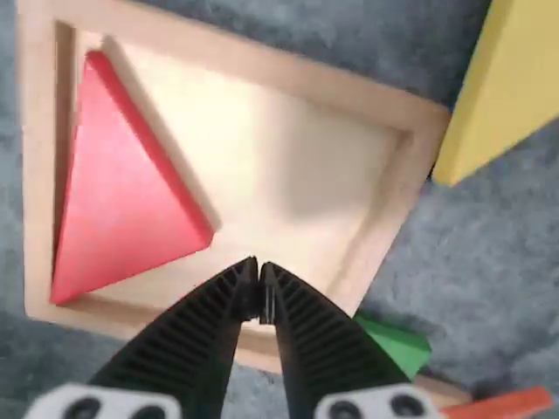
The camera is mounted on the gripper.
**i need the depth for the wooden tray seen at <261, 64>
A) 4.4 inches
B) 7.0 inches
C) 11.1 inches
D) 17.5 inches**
A

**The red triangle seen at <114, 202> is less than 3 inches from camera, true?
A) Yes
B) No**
B

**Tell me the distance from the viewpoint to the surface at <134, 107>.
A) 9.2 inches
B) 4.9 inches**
B

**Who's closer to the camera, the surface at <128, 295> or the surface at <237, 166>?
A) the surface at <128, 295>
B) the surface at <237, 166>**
B

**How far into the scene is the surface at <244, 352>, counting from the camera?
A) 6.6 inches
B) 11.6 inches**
A

